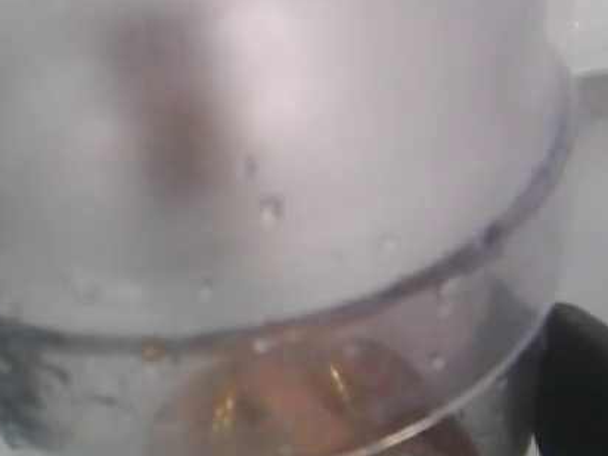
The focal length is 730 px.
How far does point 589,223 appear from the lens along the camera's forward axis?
0.290 meters

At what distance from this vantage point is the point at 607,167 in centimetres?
31.6

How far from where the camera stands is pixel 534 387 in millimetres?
123

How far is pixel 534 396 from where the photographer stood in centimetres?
12.3

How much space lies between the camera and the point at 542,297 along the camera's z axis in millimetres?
267

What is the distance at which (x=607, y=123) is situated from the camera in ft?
1.118

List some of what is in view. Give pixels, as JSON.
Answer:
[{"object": "cup", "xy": [232, 149]}]

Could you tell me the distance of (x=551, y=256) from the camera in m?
0.280

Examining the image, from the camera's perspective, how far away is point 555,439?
11.6 centimetres
